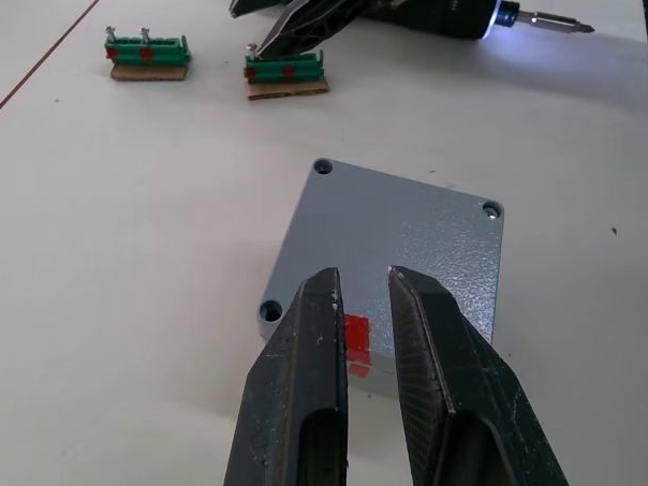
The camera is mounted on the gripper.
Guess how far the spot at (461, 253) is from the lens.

151 mm

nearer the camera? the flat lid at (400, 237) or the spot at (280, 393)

the spot at (280, 393)

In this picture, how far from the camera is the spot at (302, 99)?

263 mm

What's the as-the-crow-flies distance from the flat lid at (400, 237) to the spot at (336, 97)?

147 mm

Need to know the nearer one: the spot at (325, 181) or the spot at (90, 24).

the spot at (325, 181)

